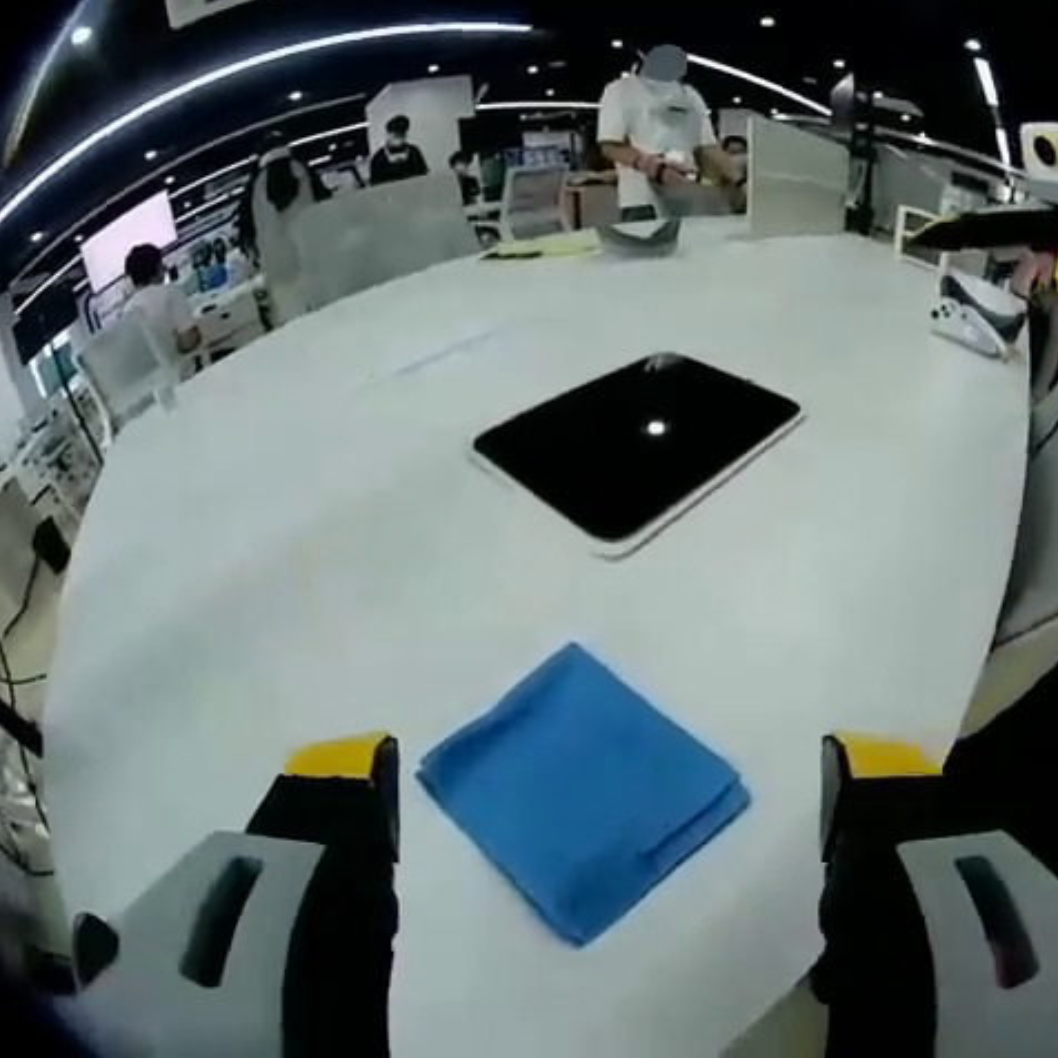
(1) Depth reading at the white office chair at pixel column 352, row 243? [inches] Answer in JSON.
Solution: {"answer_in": 34.6}
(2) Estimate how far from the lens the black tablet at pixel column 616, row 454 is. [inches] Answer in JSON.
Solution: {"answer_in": 12.6}
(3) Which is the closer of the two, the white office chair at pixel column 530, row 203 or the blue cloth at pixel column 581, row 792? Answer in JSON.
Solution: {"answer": "blue cloth"}
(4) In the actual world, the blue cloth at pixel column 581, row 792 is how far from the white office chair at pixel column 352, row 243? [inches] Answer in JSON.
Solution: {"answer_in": 48.9}
